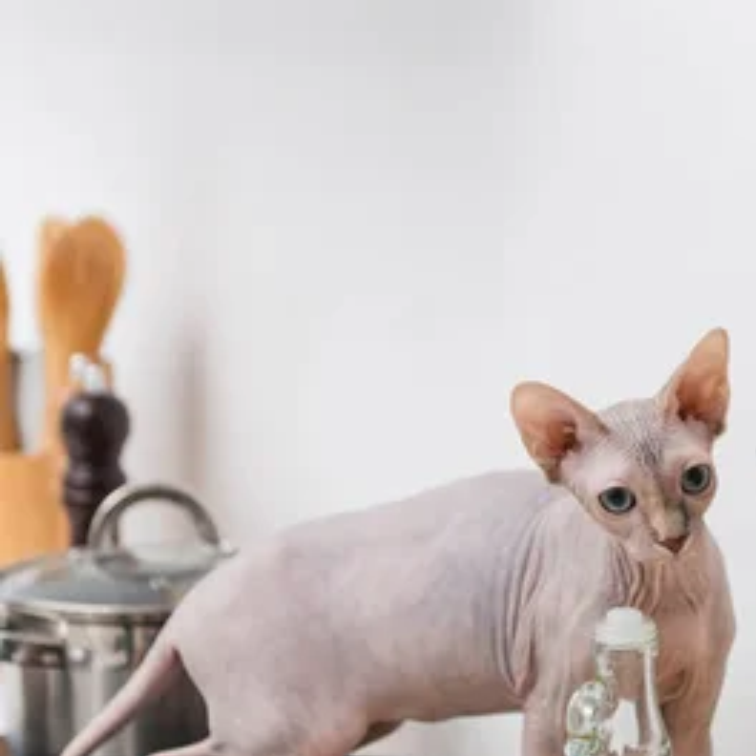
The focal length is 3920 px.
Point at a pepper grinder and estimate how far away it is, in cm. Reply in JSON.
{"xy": [90, 445], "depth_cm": 223.6}
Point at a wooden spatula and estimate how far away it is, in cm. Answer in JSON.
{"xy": [73, 304], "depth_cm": 231.4}
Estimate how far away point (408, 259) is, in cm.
207.9
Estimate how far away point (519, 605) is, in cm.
170.7
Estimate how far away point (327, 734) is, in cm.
174.3
